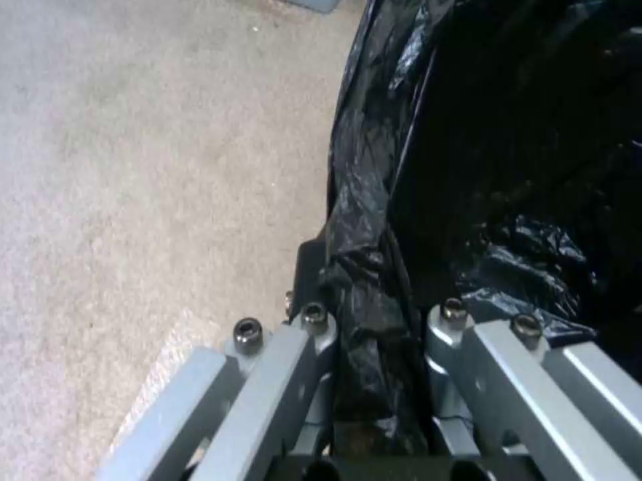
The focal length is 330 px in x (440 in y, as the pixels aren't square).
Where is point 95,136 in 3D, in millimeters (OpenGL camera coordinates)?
(-254, 92, -366)

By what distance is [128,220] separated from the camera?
338mm

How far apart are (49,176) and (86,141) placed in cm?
4.7

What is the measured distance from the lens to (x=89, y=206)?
1.124 ft

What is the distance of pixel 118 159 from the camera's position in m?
0.356

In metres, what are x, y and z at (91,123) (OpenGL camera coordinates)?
(-0.263, 0.105, -0.372)

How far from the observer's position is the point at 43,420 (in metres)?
0.294

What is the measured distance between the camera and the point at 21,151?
362 mm

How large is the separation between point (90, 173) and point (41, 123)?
0.089 metres

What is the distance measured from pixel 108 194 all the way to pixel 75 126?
0.088 metres

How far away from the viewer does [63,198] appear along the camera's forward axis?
34.6 centimetres

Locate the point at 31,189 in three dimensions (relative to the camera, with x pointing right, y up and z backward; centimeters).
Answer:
(-31.1, 4.5, -34.9)

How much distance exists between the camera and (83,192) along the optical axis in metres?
0.346

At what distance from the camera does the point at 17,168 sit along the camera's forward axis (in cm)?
35.6

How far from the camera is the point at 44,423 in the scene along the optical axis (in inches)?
11.51
